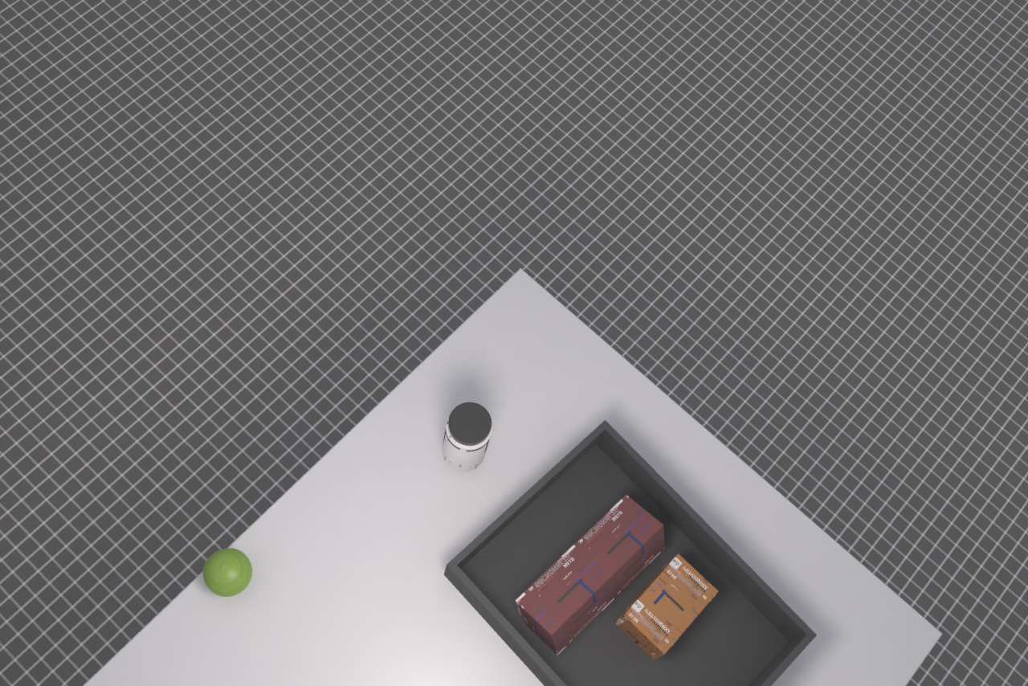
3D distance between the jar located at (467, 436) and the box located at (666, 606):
0.3 meters
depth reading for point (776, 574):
1.5 meters
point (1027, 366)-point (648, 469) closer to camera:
Point (648, 469)
